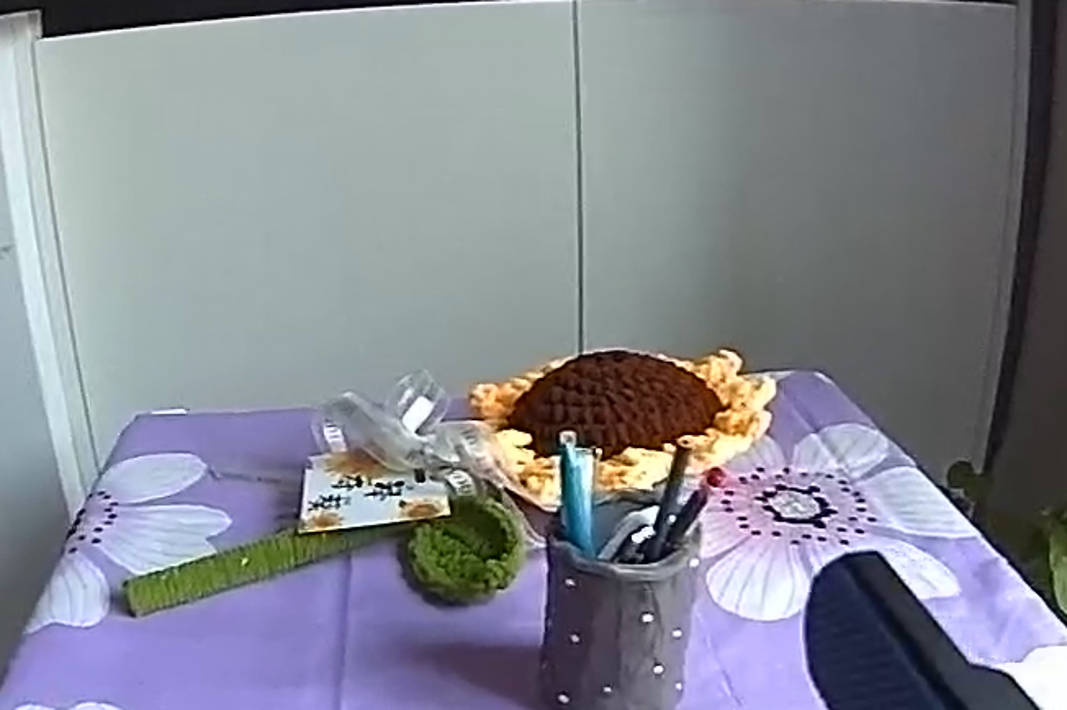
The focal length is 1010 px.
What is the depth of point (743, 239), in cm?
100.6
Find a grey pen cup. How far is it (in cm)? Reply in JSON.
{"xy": [616, 640], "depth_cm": 42.3}
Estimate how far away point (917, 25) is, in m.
0.944
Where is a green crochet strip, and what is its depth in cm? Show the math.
Position in the image: (261, 560)
Opposite edges: (125, 601), (369, 526)
Apparent size = sqrt((369 - 125)^2 + (601 - 526)^2) = 255 px
True size: about 15.2 cm
Depth = focal length * true size / apparent size = 1010 * 15.2 / 255 = 60.2 cm
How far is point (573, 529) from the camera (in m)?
0.437
